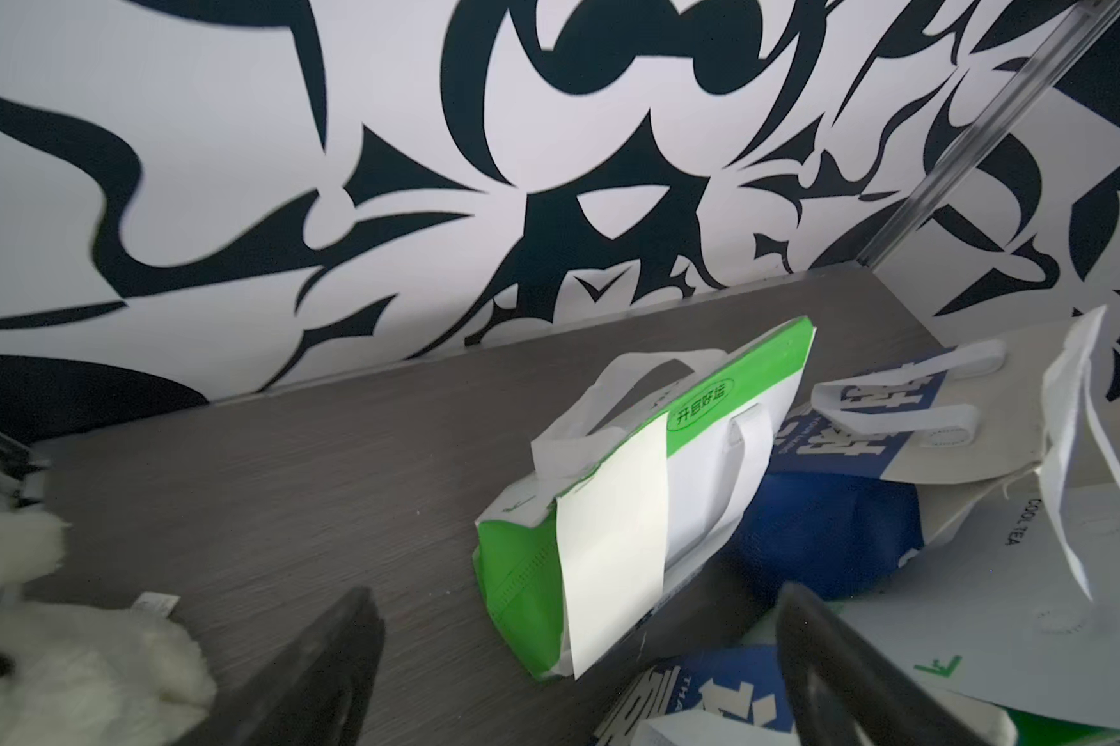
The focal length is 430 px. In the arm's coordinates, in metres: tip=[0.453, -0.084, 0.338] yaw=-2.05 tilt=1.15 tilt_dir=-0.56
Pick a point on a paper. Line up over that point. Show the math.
Paper: pixel (615, 509)
Where the gripper would land: (502, 699)
Offset right in the image: about 0.037 m
Offset up in the image: about 0.057 m
Image right, in the arm's axes = (cos(yaw), sin(yaw)) = (cos(-2.05), sin(-2.05)) = (-0.461, -0.887)
Image up, in the arm's axes = (-sin(yaw), cos(yaw)) = (0.887, -0.461)
Move = offset right * image right + offset up * image up = 0.037 * (-0.461, -0.887) + 0.057 * (0.887, -0.461) = (0.034, -0.059) m
New position = tip + move = (0.453, -0.084) + (0.034, -0.059) = (0.487, -0.143) m
Length of the move = sqrt(0.034^2 + (-0.059)^2) = 0.068 m
Lined up before moving (within 0.02 m)? 0.068 >= 0.02, so no
